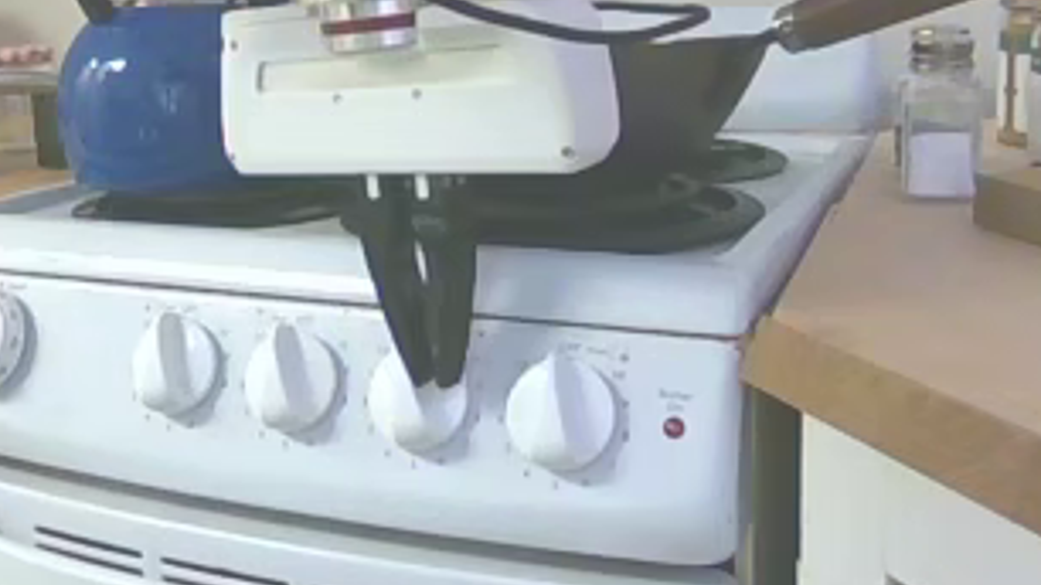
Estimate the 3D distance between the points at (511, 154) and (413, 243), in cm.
7.4
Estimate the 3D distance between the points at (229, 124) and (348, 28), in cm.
10.3
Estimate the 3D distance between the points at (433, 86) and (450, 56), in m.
0.01
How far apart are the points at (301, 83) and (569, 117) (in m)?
0.14
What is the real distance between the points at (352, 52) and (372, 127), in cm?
3.5
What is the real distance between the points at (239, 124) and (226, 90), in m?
0.02
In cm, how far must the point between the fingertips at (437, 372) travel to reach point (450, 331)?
2.5
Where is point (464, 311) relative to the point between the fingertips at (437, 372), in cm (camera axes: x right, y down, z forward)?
1.2, -2.9, -0.6
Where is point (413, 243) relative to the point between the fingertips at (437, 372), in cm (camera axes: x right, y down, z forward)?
-1.2, -6.1, -1.7
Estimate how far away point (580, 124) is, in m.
0.53
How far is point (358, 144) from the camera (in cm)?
60.1
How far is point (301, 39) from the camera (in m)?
0.61
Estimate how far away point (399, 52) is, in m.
0.58
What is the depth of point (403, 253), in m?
0.60
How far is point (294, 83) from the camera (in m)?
0.62
